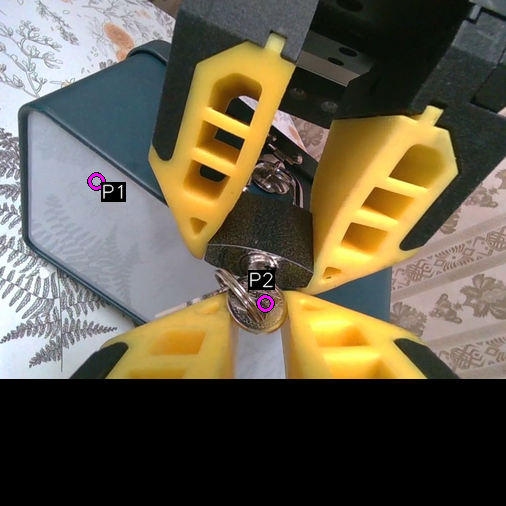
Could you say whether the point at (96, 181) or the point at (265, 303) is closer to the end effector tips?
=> The point at (265, 303).
